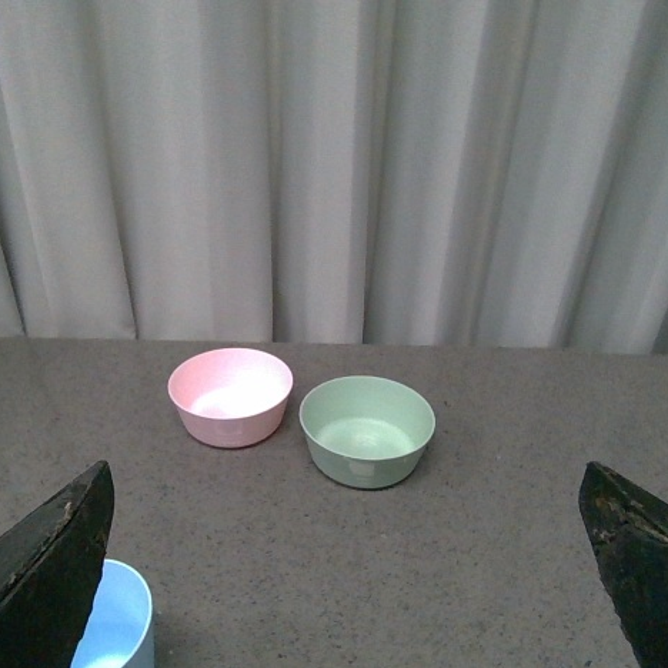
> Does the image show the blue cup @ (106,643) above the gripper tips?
No.
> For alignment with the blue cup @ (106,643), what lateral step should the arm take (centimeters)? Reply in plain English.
The side offset from the fingertips to the blue cup @ (106,643) works out to 12.3 centimeters to the left.
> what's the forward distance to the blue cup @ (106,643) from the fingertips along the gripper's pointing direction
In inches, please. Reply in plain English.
The along-axis distance from the fingertips to the blue cup @ (106,643) works out to 5.4 inches.
